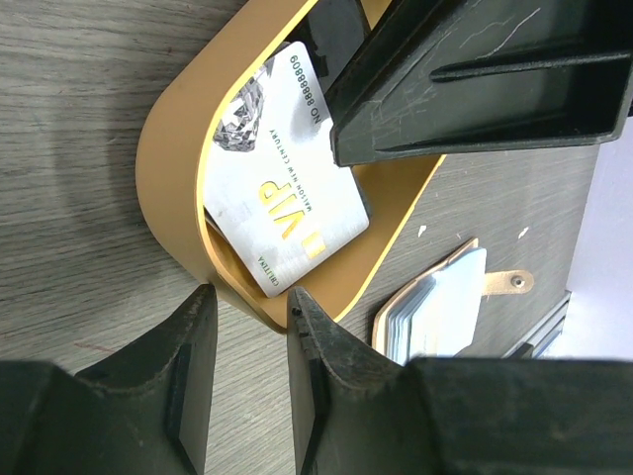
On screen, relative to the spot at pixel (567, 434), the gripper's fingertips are higher.
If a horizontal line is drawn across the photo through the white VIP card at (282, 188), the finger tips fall below it.
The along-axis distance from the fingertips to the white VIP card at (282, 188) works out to 34 mm.
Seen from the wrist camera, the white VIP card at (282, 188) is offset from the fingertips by 12 mm right.
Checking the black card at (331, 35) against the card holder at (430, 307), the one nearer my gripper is the black card.
